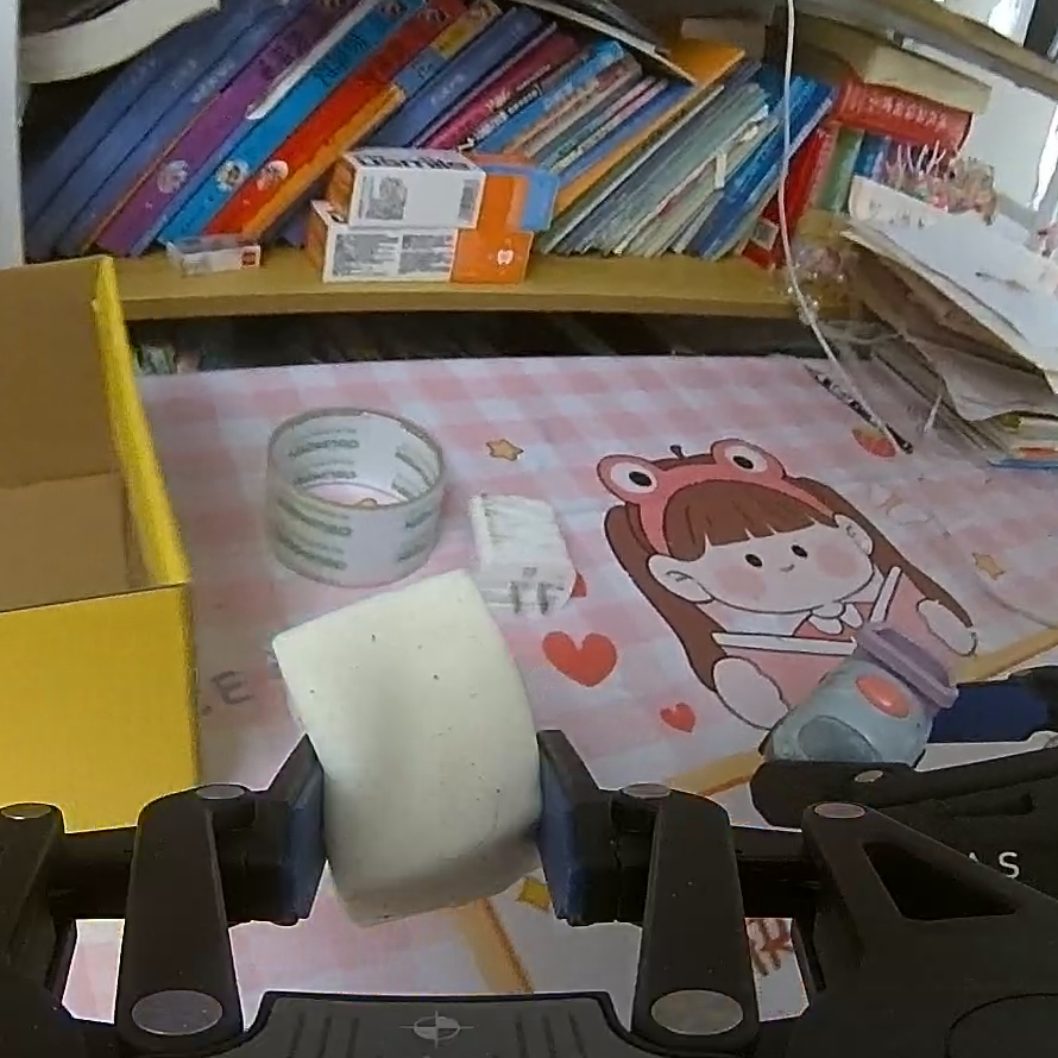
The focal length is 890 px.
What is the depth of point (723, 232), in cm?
70.8
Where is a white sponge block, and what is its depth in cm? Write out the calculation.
Pixel: (402, 685)
Opposite edges: (379, 594), (459, 903)
Size in the image = √((459 − 379)² + (903 − 594)²) = 319 px
Actual size ≈ 5.4 cm
Depth = focal length × actual size ÷ size in the image = 890 × 5.4 ÷ 319 = 15.1 cm
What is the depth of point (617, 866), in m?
0.097
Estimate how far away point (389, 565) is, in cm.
39.2
